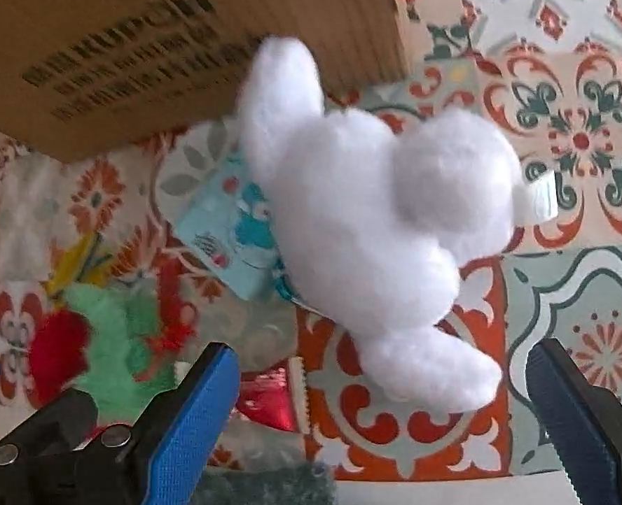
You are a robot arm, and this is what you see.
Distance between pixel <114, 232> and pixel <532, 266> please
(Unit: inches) 9 in
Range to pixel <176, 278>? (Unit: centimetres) 22 cm
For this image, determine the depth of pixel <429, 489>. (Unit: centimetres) 17 cm
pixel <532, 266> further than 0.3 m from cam no
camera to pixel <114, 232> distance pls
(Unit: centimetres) 24 cm
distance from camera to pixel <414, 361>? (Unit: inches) 6 in
